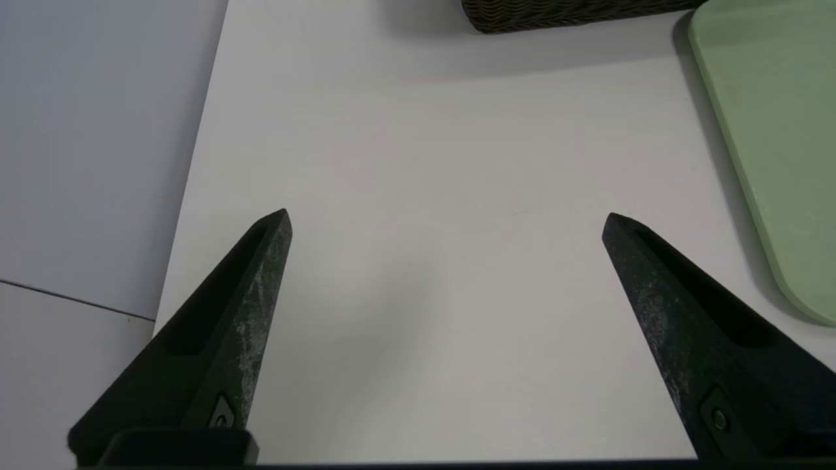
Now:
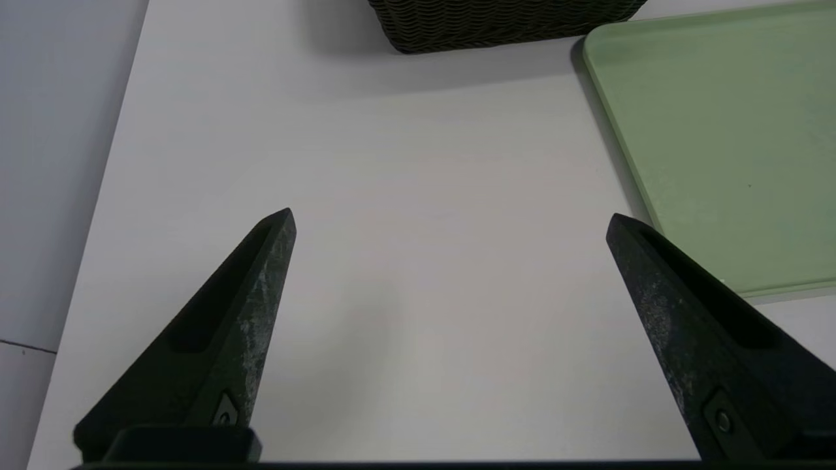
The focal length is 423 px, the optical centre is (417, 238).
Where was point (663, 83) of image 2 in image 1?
[787, 66]
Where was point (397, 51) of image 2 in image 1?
[477, 31]
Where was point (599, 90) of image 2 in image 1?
[704, 76]
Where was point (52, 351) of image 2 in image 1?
[152, 319]
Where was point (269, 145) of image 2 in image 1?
[344, 131]
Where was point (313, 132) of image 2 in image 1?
[388, 118]
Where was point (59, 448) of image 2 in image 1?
hidden
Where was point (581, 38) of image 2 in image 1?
[688, 12]
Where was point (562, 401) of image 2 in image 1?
[636, 419]
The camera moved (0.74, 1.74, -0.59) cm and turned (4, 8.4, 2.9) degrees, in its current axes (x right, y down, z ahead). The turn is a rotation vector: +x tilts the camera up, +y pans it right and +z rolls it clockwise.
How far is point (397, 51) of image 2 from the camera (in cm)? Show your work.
Match in image 1: (477, 31)
Lens distortion: small
Corrected for the turn = (477, 31) rotated by (-4, -8.4, -2.9) degrees = (404, 67)
Disparity in y = 67 − 51 = 16 px
Pixels from centre = 67 − 238 = -171 px
Depth = (focal length × move down − pixels from centre × move ahead) ÷ disparity = (423 × 1.74 − (-171) × (-0.59)) ÷ 16 = (736.02 − 100.89) ÷ 16 = 635.13 ÷ 16 = 39.7 cm
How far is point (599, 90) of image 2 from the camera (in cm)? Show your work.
Match in image 1: (704, 76)
Lens distortion: small
Corrected for the turn = (704, 76) rotated by (-4, -8.4, -2.9) degrees = (609, 109)
Disparity in y = 109 − 90 = 19 px
Pixels from centre = 109 − 238 = -129 px
Depth = (focal length × move down − pixels from centre × move ahead) ÷ disparity = (423 × 1.74 − (-129) × (-0.59)) ÷ 19 = (736.02 − 76.11) ÷ 19 = 659.91 ÷ 19 = 34.7 cm
